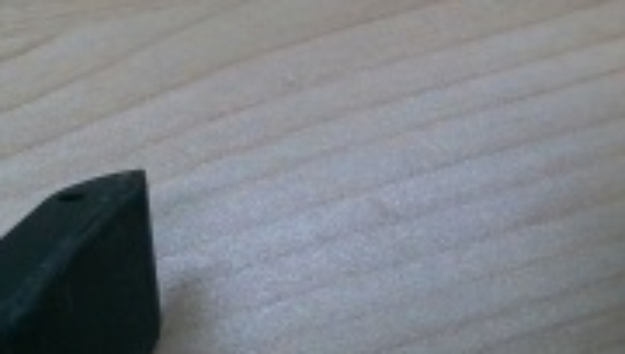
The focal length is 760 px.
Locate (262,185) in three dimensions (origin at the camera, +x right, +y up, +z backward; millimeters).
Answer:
(-8, -1, -122)

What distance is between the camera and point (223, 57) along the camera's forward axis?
0.437 ft

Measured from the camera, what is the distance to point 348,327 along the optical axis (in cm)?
11.2

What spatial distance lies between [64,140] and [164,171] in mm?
18

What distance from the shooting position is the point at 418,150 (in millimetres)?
124

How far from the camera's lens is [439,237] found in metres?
0.12

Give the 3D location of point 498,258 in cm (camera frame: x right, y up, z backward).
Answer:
(2.9, -1.3, -11.6)

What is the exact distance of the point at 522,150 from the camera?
0.404ft

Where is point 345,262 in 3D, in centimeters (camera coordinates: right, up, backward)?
(0.5, -1.3, -11.6)

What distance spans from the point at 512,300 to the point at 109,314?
60mm

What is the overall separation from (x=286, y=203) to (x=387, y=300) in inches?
0.88

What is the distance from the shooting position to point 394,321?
11.2 cm

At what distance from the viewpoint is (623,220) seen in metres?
0.12

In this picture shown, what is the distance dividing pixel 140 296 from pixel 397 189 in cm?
4.8

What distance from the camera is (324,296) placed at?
0.375 ft

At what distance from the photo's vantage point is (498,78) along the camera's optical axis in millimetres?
129

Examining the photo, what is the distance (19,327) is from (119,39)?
7.9 centimetres

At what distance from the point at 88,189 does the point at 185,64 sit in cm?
4.9
